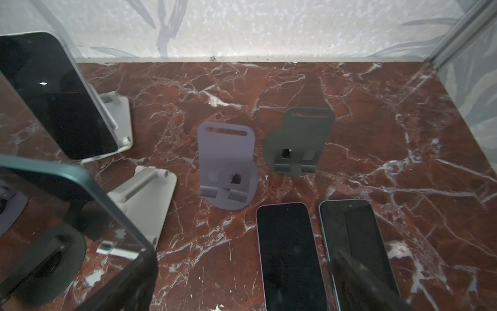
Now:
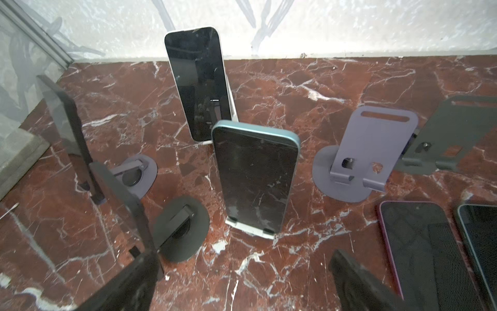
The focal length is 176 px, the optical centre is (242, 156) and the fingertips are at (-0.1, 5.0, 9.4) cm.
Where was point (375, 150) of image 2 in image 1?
[230, 162]
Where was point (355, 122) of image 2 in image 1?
[203, 137]
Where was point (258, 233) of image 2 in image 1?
[135, 256]
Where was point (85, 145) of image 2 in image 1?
out of view
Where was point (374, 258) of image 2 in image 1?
[249, 263]
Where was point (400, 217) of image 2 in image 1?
[271, 220]
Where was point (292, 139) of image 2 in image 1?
[69, 176]
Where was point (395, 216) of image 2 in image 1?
[267, 220]
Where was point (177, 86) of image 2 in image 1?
[23, 99]
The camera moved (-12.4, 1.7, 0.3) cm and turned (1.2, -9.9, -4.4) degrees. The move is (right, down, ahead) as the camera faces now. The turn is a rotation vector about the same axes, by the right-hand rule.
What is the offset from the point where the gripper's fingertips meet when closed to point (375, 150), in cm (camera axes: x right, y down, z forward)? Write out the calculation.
In image 1: (230, 162)
Lens distortion: small
Without the rotation = (230, 162) rotated by (-1.2, 9.9, 4.4) degrees = (260, 166)
Parallax in x = 260 - 375 = -115 px
Pixels from centre = 260 - 242 = 18 px
Depth = (focal length × move right - pixels from centre × move ahead) / parallax = (176 × (-12.4) - 18 × 0.3) / (-115) = (-2182.4 - 5.4) / (-115) = -2187.8 / (-115) = 19.0 cm
Right of the camera ≈ 14.6 cm
Down from the camera ≈ -0.7 cm
From the fingertips = (right, down, depth) - fingertips = (14.6, -0.7, 19.0) - (-0.1, 5.0, 9.4) = (14.7, -5.7, 9.6) cm
Is that point where the fingertips would close? no
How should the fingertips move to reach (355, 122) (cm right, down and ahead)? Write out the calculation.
In image 1: (203, 137)
Lens distortion: small
Without the rotation = (203, 137) rotated by (-1.2, 9.9, 4.4) degrees = (235, 139)
Parallax in x = 235 - 355 = -120 px
Pixels from centre = 235 - 242 = -7 px
Depth = (focal length × move right - pixels from centre × move ahead) / parallax = (176 × (-12.4) - (-7) × 0.3) / (-120) = (-2182.4 - (-2.1)) / (-120) = -2180.3 / (-120) = 18.2 cm
Right of the camera ≈ 11.8 cm
Down from the camera ≈ -3.3 cm
From the fingertips = (right, down, depth) - fingertips = (11.8, -3.3, 18.2) - (-0.1, 5.0, 9.4) = (11.9, -8.3, 8.8) cm
Is that point where the fingertips would close? no
